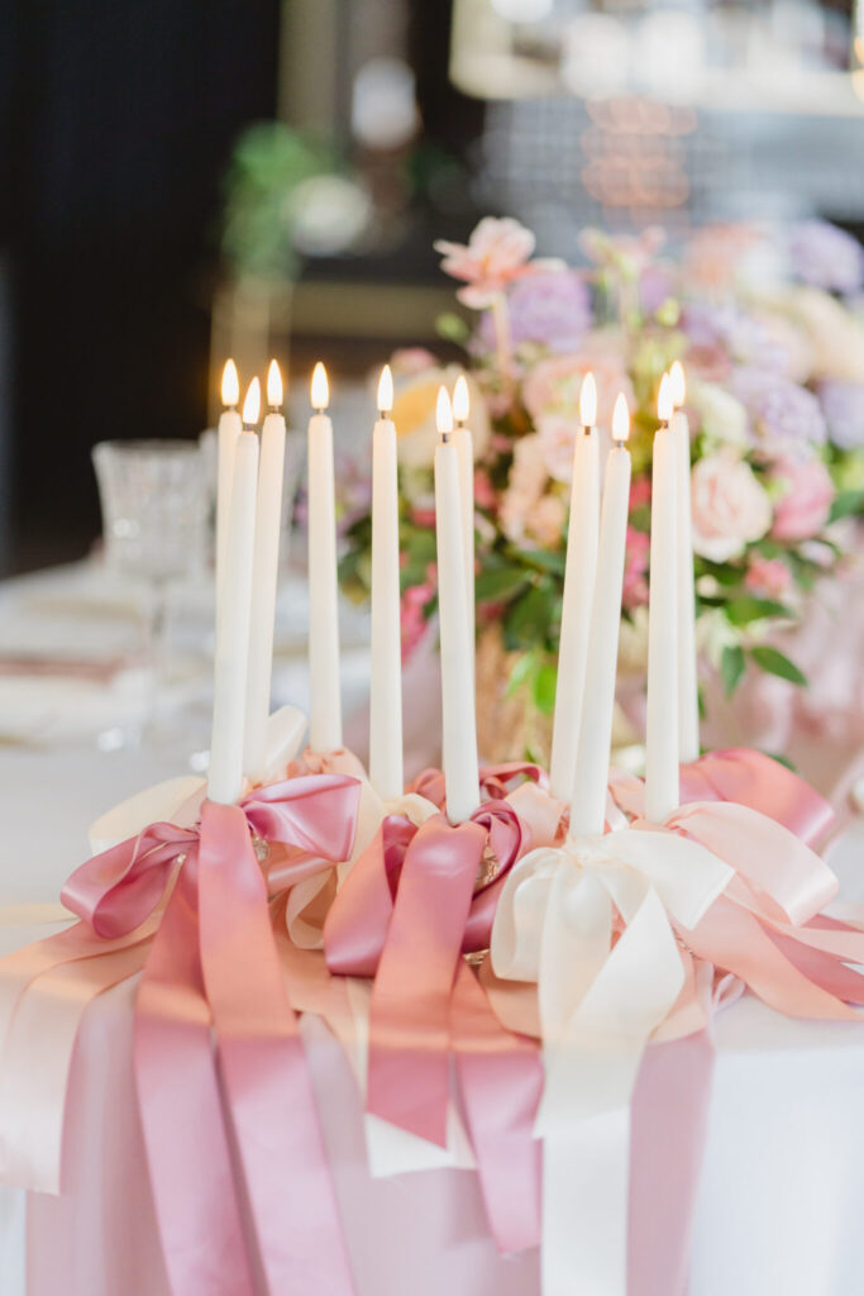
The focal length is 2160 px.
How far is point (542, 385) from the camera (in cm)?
137.9
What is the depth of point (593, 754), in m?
1.035
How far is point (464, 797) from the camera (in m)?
1.075
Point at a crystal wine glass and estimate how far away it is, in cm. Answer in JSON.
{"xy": [151, 537], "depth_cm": 160.0}
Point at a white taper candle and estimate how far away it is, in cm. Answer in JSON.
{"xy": [664, 628], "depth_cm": 105.9}
